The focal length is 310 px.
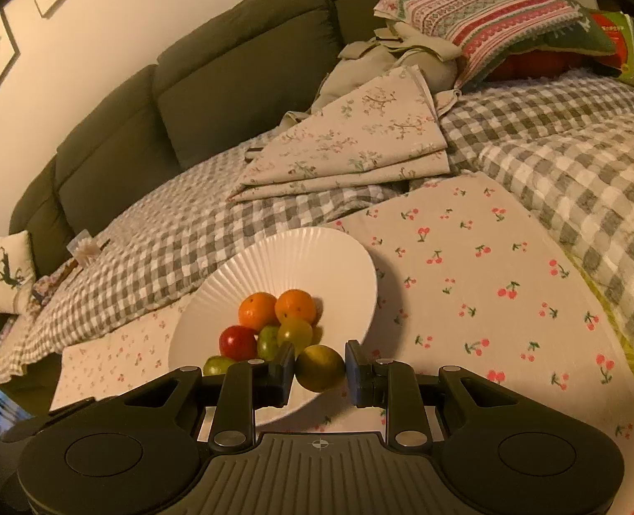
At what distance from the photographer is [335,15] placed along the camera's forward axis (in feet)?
2.14

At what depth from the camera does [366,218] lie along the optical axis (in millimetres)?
329

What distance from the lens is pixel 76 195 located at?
0.91 m

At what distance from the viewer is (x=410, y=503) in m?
0.04

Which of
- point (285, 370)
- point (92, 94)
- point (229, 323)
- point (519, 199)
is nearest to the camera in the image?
point (285, 370)

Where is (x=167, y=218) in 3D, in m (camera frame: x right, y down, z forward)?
(-0.274, -0.074, 0.520)

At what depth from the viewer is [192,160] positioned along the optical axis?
0.85 m

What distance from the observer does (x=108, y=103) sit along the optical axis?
82.7 centimetres

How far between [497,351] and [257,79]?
817 millimetres

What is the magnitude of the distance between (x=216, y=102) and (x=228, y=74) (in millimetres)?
89

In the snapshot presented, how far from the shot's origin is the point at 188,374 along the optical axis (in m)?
0.09

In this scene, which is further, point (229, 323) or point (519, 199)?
point (229, 323)

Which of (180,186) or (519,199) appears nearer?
(519,199)

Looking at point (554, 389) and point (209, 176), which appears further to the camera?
point (209, 176)

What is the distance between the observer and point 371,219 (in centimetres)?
32.5

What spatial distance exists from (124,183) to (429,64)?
946 millimetres

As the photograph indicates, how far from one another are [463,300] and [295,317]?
0.13m

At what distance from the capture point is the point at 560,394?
0.13 m

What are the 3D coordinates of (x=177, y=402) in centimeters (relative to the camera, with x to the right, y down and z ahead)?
(-3.6, 3.6, 6.7)

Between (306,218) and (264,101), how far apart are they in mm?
535

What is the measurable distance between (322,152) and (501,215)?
10.51 inches

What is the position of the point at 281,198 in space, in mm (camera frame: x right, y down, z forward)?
(-47, -78, 401)

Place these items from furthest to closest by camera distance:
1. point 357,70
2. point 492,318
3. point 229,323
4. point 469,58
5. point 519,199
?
point 357,70, point 469,58, point 229,323, point 519,199, point 492,318
